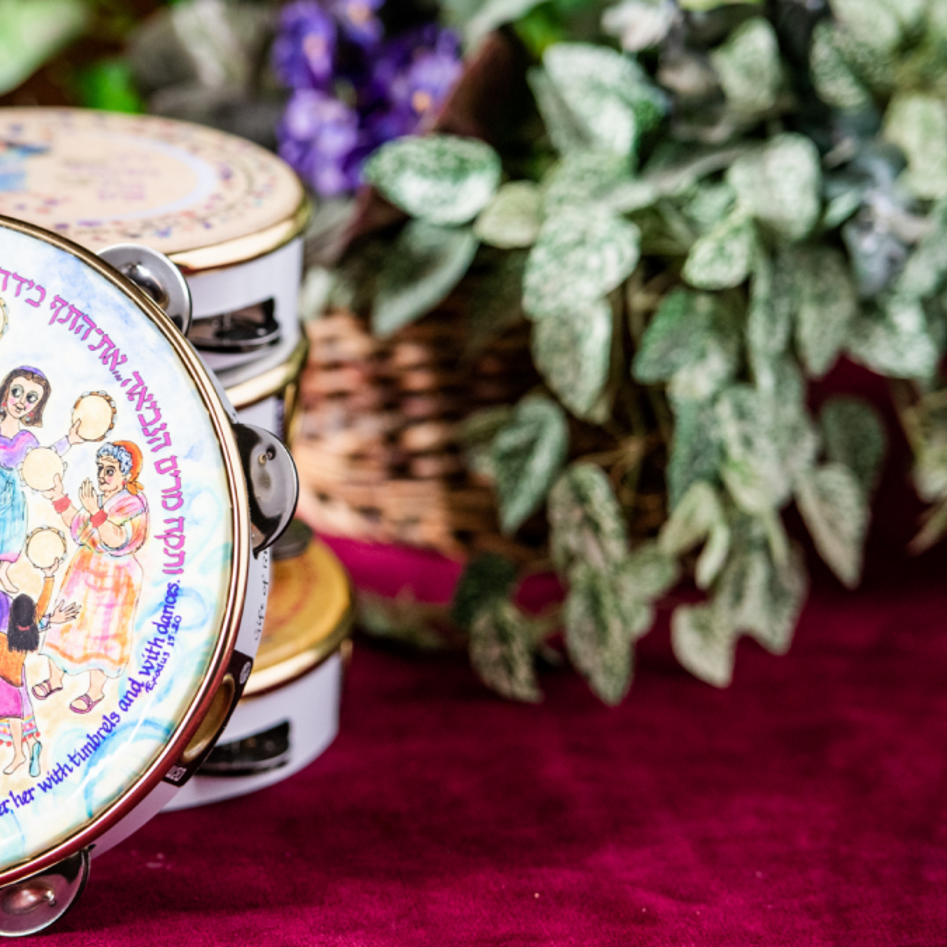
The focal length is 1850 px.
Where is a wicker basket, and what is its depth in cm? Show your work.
Position in the image: (401, 430)
Endpoints: (386, 542), (415, 323)
Apparent span = sqrt((415 - 386)**2 + (542 - 323)**2) = 221 px
Physical span ~ 9.6 cm
Depth = focal length * physical span / apparent span = 1850 * 9.6 / 221 = 80.4 cm
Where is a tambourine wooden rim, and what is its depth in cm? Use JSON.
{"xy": [223, 612], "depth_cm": 56.0}
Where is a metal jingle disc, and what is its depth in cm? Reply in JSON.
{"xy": [31, 898], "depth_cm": 56.4}
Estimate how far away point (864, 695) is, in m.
0.733
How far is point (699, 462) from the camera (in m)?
0.702
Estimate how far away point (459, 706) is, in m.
0.724
